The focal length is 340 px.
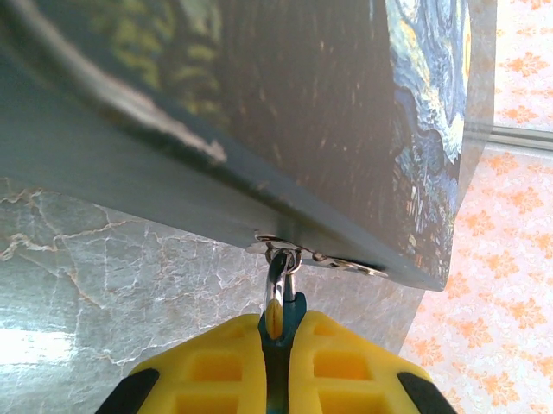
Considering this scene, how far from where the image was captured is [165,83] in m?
0.039

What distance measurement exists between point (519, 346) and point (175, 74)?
0.772 metres

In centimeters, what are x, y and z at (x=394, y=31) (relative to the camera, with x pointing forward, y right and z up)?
(8.2, 3.0, 4.3)

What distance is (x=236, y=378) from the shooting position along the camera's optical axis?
7.3 cm

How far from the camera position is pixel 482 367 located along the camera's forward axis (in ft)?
2.030

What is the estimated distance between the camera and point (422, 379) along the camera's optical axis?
2.38 inches

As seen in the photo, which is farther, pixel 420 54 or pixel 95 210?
pixel 95 210

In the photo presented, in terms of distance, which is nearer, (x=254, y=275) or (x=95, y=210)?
(x=95, y=210)

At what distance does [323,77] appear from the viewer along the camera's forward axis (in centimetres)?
6.1

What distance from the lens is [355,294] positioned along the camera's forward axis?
1.175ft

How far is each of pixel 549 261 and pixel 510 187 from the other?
163 mm

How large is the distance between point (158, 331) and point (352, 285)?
0.226 meters

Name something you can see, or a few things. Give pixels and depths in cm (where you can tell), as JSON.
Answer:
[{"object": "padlock", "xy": [276, 349], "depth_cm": 7.6}, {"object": "blue-and-yellow printed box", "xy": [285, 113], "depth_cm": 5.4}, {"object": "silvery shackle", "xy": [275, 279], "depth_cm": 8.2}, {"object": "metal hasp", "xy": [324, 260]}]

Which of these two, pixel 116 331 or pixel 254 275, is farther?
pixel 254 275

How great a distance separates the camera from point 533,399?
571 mm

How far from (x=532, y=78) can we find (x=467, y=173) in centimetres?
18.6

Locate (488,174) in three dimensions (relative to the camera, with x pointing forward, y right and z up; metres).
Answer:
(0.732, 0.470, 0.072)

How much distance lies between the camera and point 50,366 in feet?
0.425
